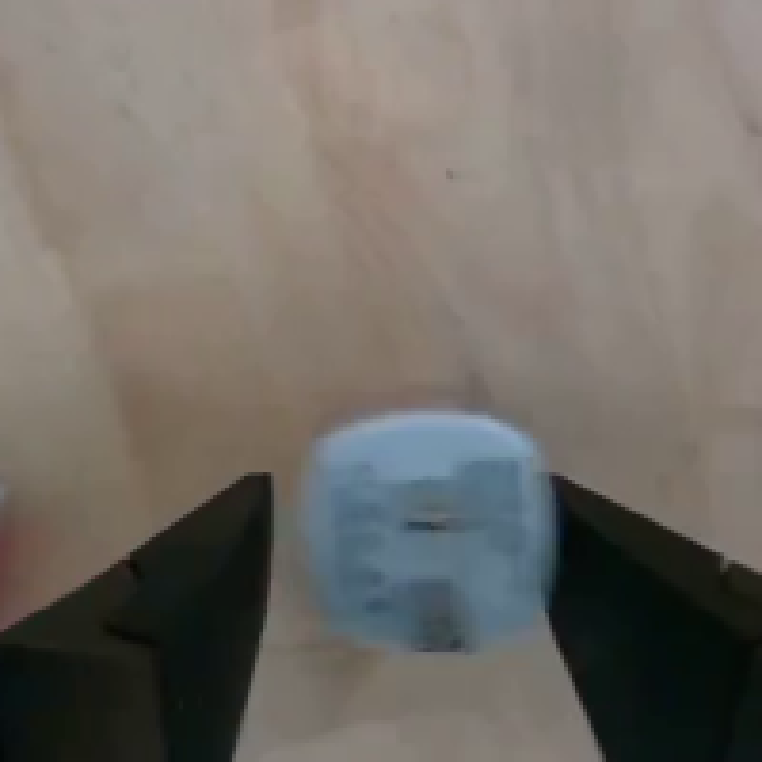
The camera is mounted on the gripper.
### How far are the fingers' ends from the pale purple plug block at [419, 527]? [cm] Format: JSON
{"result_cm": 2.2}

